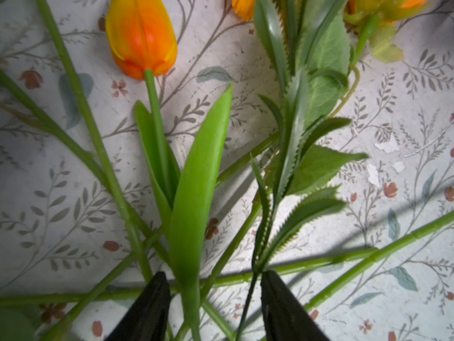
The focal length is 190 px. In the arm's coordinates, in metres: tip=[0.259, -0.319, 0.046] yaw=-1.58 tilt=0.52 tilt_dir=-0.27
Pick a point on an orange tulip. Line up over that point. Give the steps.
Orange tulip: at (141, 35)
Spot straight below the gripper: (205, 254)
Gap right in the picture ≈ -0.035 m
Gap up in the picture ≈ 0.115 m
Picture right, in the arm's axes = (cos(yaw), sin(yaw)) = (cos(-1.58), sin(-1.58)) = (-0.009, -1.000)
Picture up, in the arm's axes = (-sin(yaw), cos(yaw)) = (1.000, -0.009)
Move = gap right × picture right + gap up × picture up = -0.035 × (-0.009, -1.000) + 0.115 × (1.000, -0.009) = (0.115, 0.034) m
Target = tip + move = (0.259, -0.319) + (0.115, 0.034) = (0.374, -0.285) m
Distance to move = √(0.115² + 0.034²) = 0.120 m
Lined up to begin with (within 0.02 m)? 0.120 ≥ 0.02, so no
